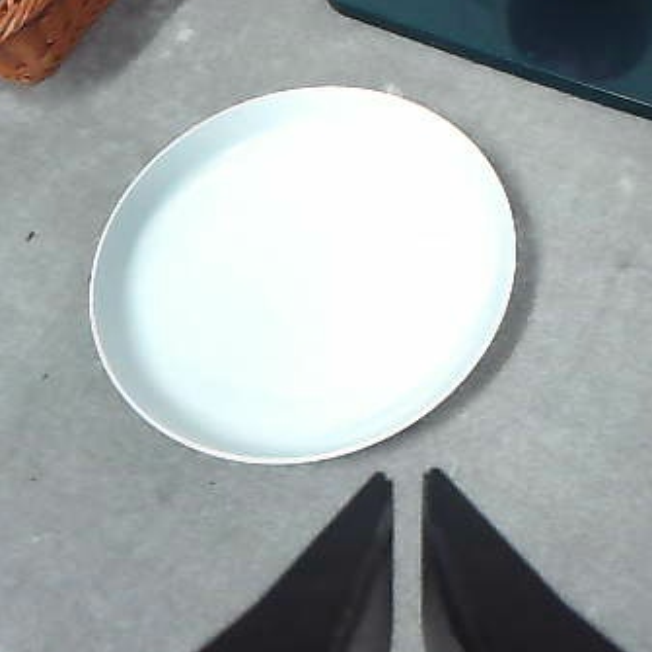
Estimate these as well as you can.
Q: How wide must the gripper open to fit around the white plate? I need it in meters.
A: 0.186m
